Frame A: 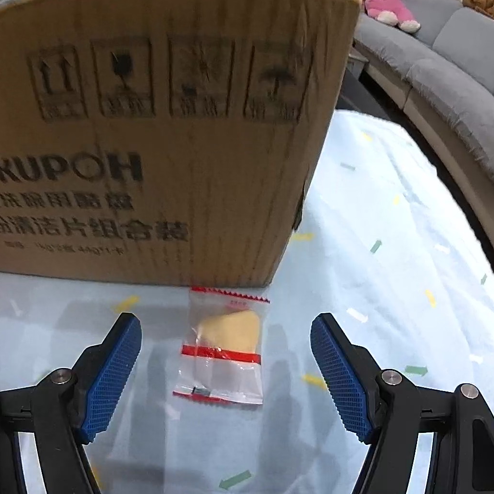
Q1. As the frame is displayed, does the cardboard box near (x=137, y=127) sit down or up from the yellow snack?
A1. up

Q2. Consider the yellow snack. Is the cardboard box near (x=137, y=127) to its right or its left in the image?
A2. left

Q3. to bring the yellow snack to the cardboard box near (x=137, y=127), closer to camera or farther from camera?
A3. closer

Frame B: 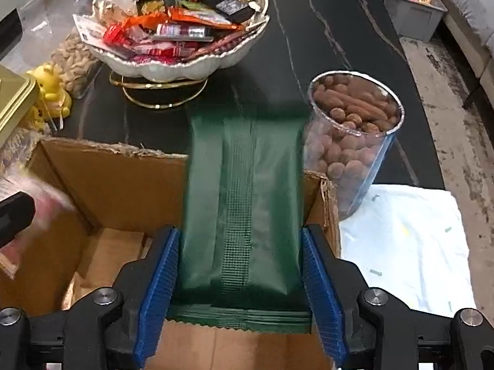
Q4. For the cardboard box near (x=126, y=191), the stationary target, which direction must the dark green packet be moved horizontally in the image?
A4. left

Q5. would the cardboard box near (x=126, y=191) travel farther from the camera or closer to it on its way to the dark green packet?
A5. closer

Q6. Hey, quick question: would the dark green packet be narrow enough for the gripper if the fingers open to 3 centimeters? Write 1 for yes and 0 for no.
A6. 0

